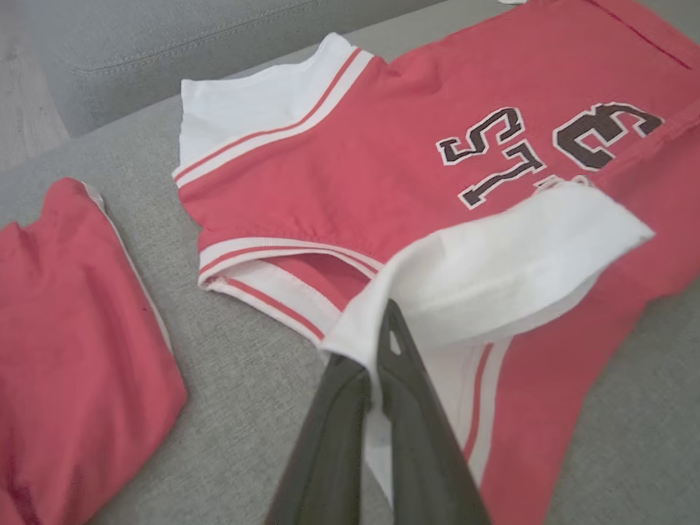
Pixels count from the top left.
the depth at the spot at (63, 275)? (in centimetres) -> It's about 17.3 cm away.
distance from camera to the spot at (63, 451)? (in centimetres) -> Looks like 12.5 cm.
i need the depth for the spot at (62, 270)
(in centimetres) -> It's about 17.6 cm away.
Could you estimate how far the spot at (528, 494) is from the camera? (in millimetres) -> I'd estimate 126 mm.
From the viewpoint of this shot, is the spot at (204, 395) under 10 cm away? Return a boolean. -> false
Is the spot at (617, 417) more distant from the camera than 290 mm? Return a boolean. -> false
